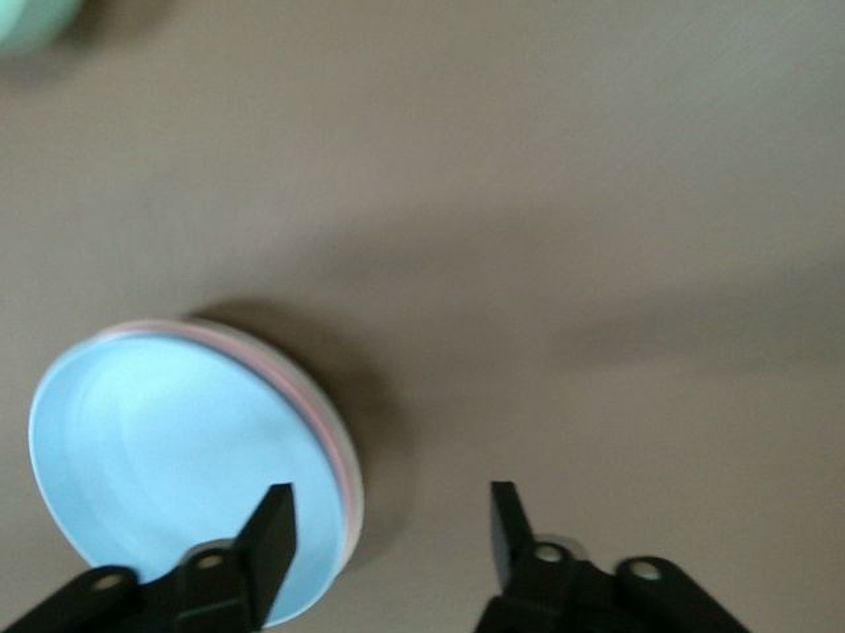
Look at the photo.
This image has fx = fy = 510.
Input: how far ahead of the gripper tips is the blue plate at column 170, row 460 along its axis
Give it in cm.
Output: Approx. 13.9 centimetres.
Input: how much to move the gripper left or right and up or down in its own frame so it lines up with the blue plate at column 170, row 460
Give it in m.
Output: It's 0.141 metres to the left and 0.042 metres down.
